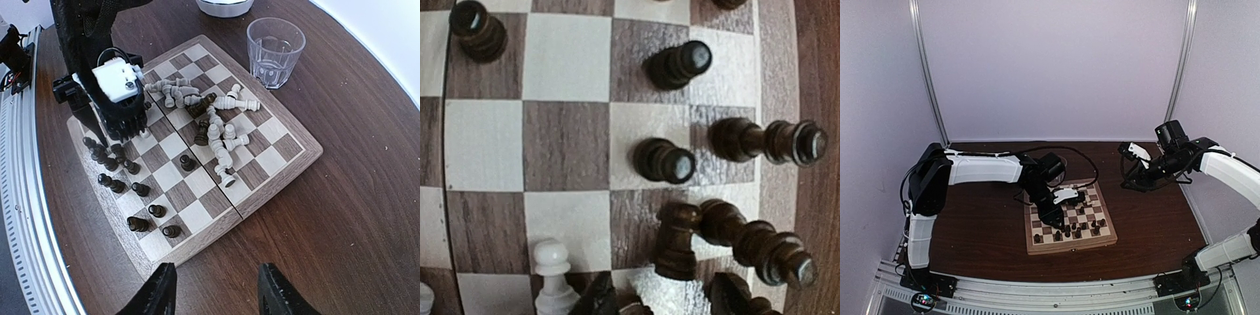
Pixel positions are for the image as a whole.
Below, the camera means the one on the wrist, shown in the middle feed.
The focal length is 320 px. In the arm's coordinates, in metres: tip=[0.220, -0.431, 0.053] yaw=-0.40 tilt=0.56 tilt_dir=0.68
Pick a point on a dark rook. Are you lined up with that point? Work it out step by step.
Dark rook: at (675, 242)
Where the gripper would land: (656, 275)
Offset right in the picture ~ 0.008 m
Offset up in the picture ~ 0.013 m
Picture right, in the arm's axes = (cos(yaw), sin(yaw)) = (cos(-0.40), sin(-0.40)) = (0.921, -0.389)
Picture up, in the arm's axes = (-sin(yaw), cos(yaw)) = (0.389, 0.921)
Move = offset right * picture right + offset up * picture up = 0.008 * (0.921, -0.389) + 0.013 * (0.389, 0.921) = (0.012, 0.009) m
Goal = tip + move = (0.220, -0.431) + (0.012, 0.009) = (0.232, -0.422) m
Length of the move = sqrt(0.012**2 + 0.009**2) = 0.015 m
Lined up (within 0.02 m)? 0.015 < 0.02, so yes
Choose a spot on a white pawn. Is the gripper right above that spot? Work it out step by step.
White pawn: at (550, 268)
Where the gripper would land: (656, 275)
Offset right in the picture ~ -0.036 m
Offset up in the picture ~ 0.005 m
Picture right, in the arm's axes = (cos(yaw), sin(yaw)) = (cos(-0.40), sin(-0.40)) = (0.921, -0.389)
Picture up, in the arm's axes = (-sin(yaw), cos(yaw)) = (0.389, 0.921)
Move = offset right * picture right + offset up * picture up = -0.036 * (0.921, -0.389) + 0.005 * (0.389, 0.921) = (-0.031, 0.019) m
Goal = tip + move = (0.220, -0.431) + (-0.031, 0.019) = (0.189, -0.412) m
Length of the move = sqrt((-0.031)**2 + 0.019**2) = 0.036 m
Lined up (within 0.02 m)? 0.036 >= 0.02, so no
